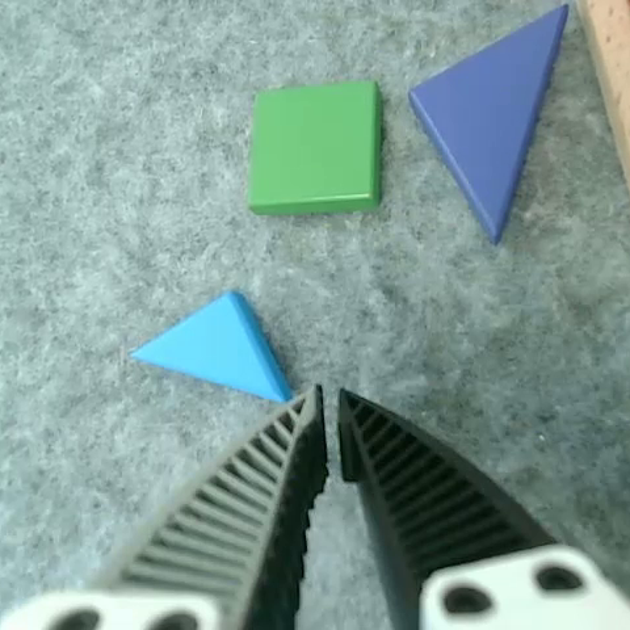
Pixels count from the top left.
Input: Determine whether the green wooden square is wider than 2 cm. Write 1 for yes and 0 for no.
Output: 1
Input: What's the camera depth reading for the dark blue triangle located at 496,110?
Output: I'd estimate 15.9 cm.
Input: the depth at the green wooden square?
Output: The camera is 16.3 cm from the green wooden square.
